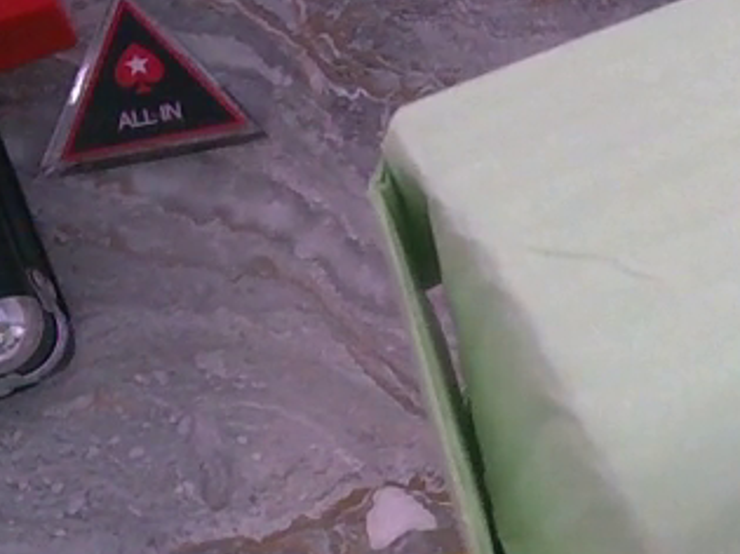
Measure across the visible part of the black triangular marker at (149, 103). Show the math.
Actual size ≈ 5.0 cm
Edge pixels: (85, 168), (194, 59)
Size in the image = √((194 - 85)² + (168 - 59)²) = 154 px
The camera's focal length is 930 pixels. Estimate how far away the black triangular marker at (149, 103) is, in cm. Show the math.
Depth = focal length × actual size / size in the image = 930 × 5.0 / 154 = 30.2 cm
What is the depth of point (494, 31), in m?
0.331
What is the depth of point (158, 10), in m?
0.310
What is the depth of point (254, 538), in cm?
28.4
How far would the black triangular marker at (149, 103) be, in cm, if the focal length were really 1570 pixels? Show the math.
Depth = focal length × actual size / size in the image = 1570 × 5.0 / 154 = 51.0 cm
